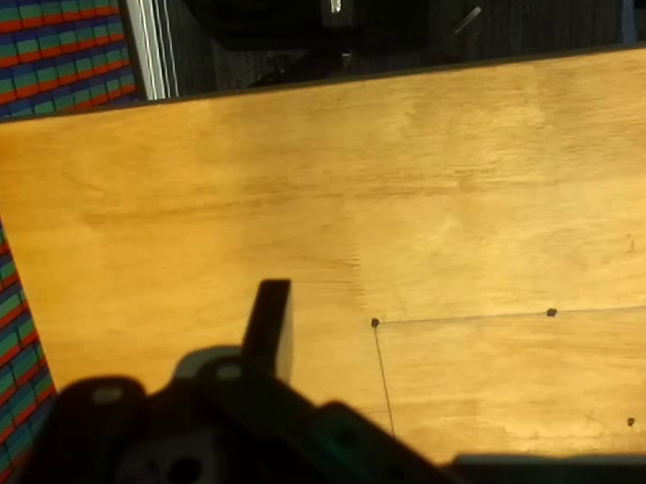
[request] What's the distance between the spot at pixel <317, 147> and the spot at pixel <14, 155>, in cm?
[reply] 23.3 centimetres.
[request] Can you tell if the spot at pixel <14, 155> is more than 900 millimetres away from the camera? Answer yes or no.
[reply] No.
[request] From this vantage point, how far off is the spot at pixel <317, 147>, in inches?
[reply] 18.8 inches.
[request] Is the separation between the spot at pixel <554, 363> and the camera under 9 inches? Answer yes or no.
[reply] No.
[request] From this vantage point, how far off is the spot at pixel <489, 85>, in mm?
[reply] 441 millimetres.
